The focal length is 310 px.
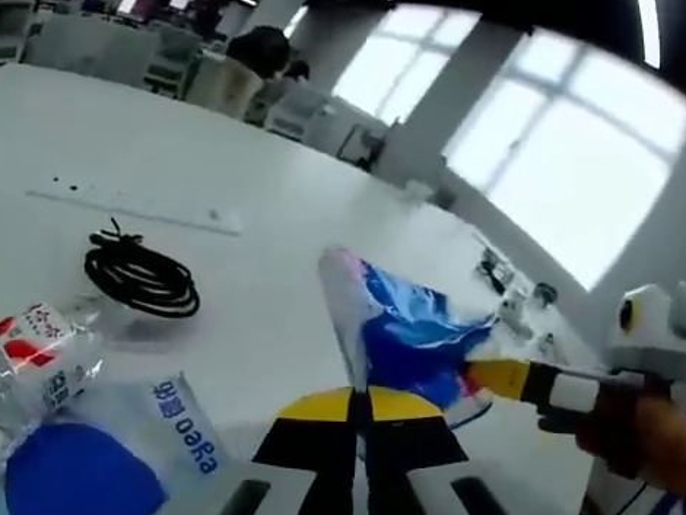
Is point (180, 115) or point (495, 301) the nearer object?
point (180, 115)

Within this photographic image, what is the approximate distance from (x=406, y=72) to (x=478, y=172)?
5.536 ft

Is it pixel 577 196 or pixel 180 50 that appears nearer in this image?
pixel 577 196

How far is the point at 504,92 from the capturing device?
7.089 ft

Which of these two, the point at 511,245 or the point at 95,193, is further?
the point at 511,245

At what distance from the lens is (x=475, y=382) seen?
18.6 centimetres

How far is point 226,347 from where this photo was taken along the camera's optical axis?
0.247 m

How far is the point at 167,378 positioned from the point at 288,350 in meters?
0.124

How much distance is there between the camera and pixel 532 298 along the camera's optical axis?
1.118 m

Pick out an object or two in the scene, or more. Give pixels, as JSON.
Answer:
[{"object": "clear packet", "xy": [21, 364]}, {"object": "blue-and-white pack", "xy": [72, 480]}, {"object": "black cable coil", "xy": [140, 276]}]

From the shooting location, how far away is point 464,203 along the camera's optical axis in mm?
2405

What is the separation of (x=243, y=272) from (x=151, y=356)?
0.159 metres

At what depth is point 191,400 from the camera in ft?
0.567

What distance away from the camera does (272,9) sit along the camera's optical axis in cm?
391.6

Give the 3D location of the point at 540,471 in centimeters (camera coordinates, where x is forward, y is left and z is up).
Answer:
(29.2, -27.7, -30.5)

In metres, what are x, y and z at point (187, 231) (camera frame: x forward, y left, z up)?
(0.337, 0.185, 0.031)

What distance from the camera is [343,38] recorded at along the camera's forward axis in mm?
4074

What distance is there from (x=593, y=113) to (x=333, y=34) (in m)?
4.379
